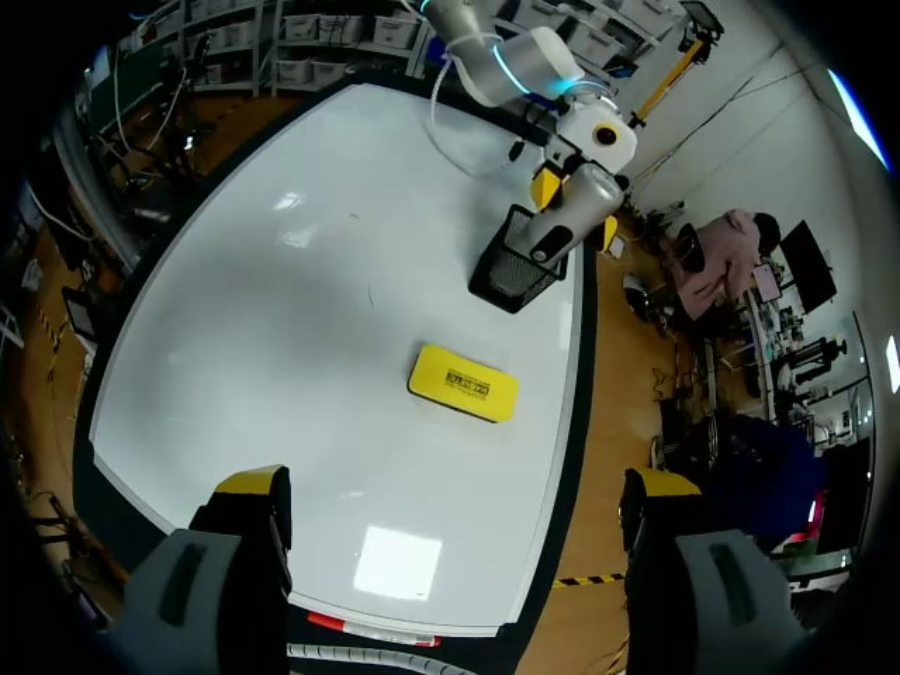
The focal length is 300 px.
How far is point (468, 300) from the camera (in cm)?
35.6
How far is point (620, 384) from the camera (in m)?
1.46
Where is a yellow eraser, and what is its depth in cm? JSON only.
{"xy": [445, 378], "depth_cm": 29.3}
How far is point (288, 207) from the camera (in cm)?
31.9
